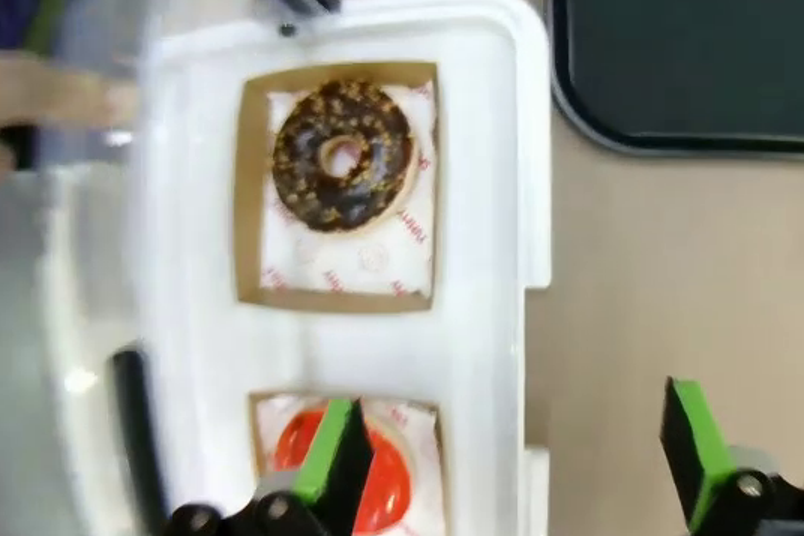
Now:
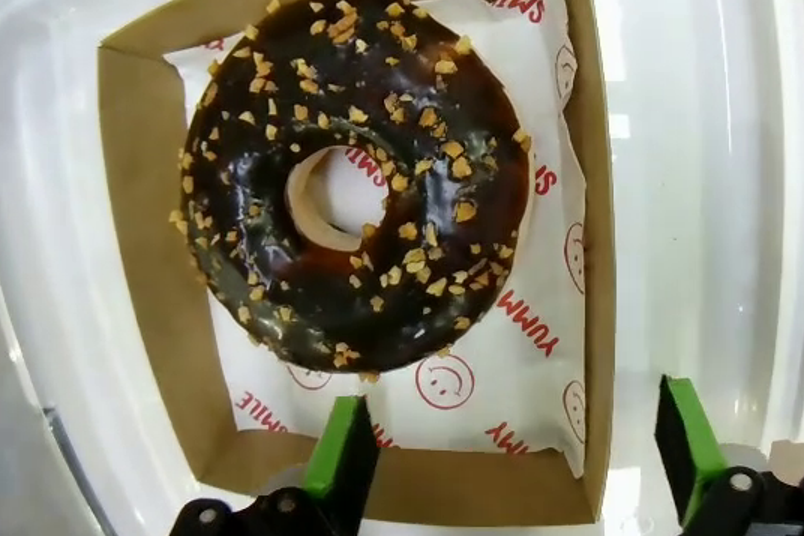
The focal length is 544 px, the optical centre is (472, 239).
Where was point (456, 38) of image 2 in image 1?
[392, 100]
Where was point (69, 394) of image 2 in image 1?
[149, 276]
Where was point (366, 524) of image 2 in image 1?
[319, 356]
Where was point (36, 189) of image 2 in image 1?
[162, 153]
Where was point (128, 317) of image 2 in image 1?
[208, 227]
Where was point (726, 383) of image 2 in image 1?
[506, 265]
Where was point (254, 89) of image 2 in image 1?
[315, 110]
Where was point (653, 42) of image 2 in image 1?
[473, 109]
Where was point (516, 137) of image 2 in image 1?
[408, 135]
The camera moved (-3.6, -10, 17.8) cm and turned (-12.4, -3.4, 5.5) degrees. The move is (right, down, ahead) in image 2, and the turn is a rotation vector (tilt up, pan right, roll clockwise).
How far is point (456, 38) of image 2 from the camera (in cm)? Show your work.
In image 1: (392, 100)
Lens distortion: too large to triangulate
Estimated depth ≈ 11.3 cm
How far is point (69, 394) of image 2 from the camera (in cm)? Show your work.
In image 1: (149, 276)
Lens distortion: too large to triangulate
Estimated depth ≈ 19.3 cm
